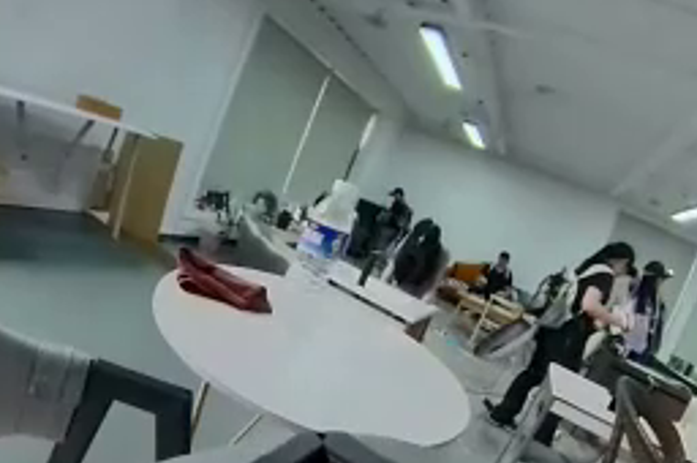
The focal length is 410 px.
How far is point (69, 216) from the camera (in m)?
2.668
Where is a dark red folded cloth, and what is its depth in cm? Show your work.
Location: (219, 284)
Edges: (176, 264), (271, 312)
Size in pixels = sqrt((271 - 176)^2 + (312 - 264)^2) = 106 px
True size ≈ 15.4 cm
Depth = focal length * true size / size in pixels = 410 * 15.4 / 106 = 59.6 cm
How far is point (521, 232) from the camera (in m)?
4.796
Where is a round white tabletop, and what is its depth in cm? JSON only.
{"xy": [319, 347], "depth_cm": 55.4}
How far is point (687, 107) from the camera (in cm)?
252.9
